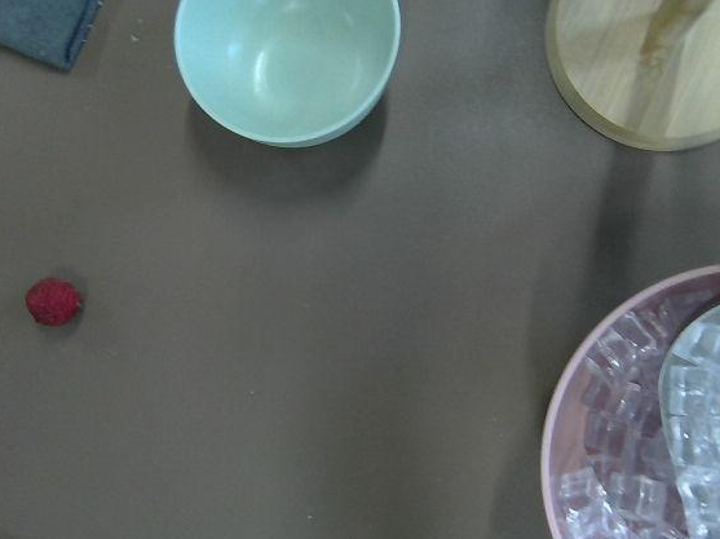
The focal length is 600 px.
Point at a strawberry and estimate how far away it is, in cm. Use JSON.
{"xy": [53, 301], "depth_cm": 38.3}
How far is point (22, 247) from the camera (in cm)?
41.5
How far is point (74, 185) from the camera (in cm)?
41.5
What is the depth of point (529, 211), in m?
0.389
